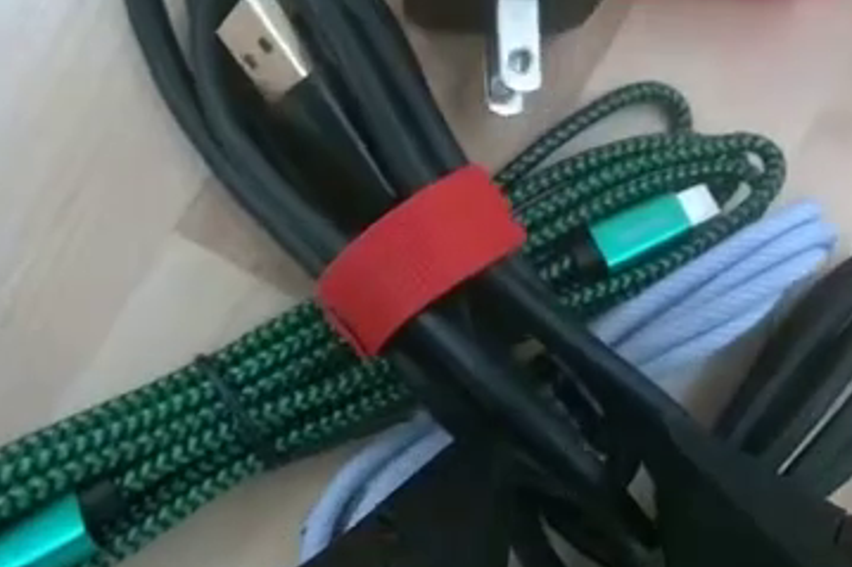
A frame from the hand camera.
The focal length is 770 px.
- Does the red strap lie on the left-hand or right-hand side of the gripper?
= left
